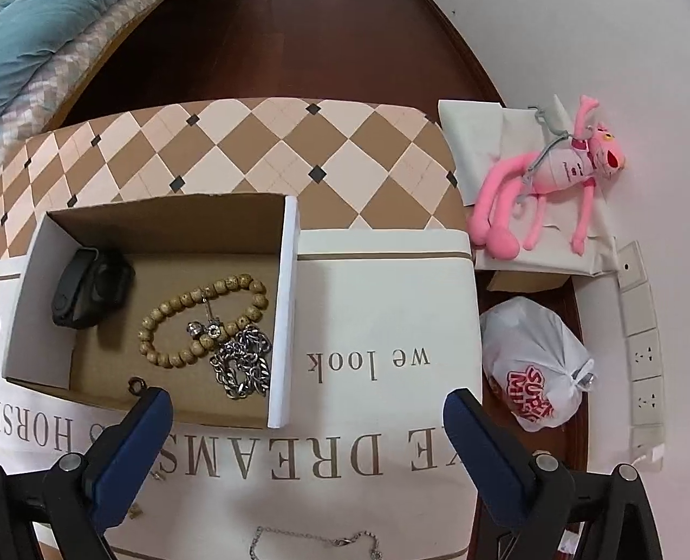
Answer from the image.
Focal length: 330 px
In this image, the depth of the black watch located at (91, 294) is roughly 17.2 cm.
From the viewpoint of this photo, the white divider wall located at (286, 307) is 15.0 cm away.
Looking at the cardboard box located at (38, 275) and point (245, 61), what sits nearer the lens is the cardboard box located at (38, 275).
